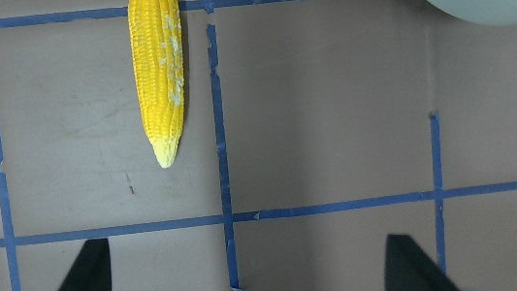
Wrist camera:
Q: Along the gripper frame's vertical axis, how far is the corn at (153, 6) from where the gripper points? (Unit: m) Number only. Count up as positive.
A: 0.105
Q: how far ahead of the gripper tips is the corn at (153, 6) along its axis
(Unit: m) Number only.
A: 0.290
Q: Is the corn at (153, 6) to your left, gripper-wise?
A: Yes.
